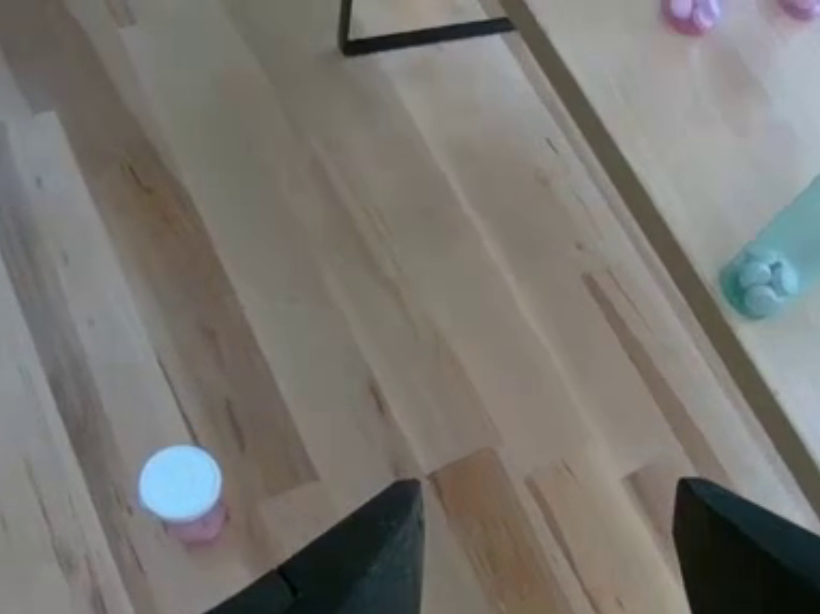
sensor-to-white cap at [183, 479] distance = 24 cm
